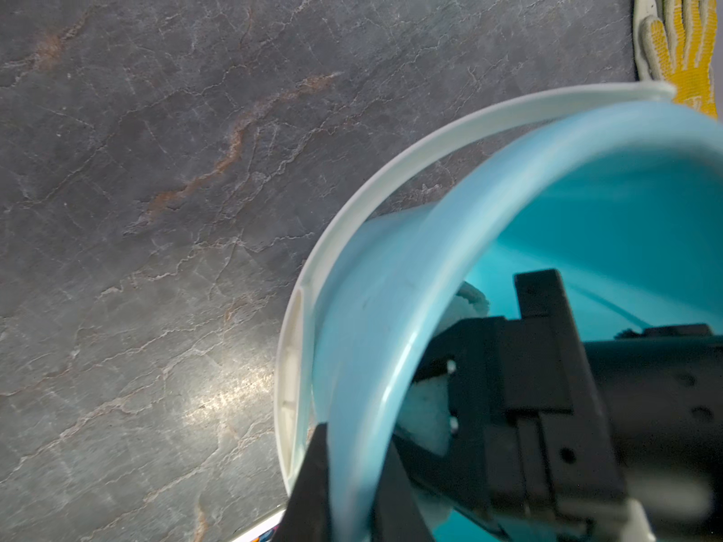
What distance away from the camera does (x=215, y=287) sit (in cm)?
21.8

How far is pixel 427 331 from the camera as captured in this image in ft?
0.207

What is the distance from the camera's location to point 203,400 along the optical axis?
0.728 ft

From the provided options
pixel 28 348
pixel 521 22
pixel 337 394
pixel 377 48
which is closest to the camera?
pixel 337 394

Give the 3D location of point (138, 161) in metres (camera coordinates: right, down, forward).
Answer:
(-0.149, -0.068, 0.193)

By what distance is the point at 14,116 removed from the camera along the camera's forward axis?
16.6cm

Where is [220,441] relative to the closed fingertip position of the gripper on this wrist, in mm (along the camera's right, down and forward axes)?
(-103, 74, 134)

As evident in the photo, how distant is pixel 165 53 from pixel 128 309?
0.163 meters

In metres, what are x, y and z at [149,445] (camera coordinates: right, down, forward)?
(-0.153, 0.118, 0.210)

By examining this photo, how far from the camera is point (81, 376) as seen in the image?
0.627 ft

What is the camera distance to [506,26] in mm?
299

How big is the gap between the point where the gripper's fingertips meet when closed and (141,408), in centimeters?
19.1

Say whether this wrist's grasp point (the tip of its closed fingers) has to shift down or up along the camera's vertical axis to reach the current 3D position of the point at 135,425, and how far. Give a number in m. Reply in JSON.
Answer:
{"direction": "down", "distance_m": 0.053}

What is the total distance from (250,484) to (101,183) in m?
0.235

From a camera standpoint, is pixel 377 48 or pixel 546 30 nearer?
pixel 377 48

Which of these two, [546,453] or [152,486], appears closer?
[546,453]

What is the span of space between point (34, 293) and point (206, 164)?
0.430ft

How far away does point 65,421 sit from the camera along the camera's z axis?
0.190 m

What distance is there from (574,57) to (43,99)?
465mm

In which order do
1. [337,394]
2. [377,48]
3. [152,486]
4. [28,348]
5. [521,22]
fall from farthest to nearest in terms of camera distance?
[521,22] > [377,48] > [152,486] > [28,348] > [337,394]

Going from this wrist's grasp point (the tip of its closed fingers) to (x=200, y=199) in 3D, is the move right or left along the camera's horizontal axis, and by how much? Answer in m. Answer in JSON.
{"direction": "left", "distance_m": 0.109}

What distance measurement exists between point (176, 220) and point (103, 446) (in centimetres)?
15.5

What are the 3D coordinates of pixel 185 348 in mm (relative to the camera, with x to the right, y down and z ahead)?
(-128, 53, 214)

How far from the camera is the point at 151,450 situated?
0.211m

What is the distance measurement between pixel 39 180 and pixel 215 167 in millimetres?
103

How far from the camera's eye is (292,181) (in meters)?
0.233

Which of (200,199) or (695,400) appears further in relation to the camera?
(200,199)
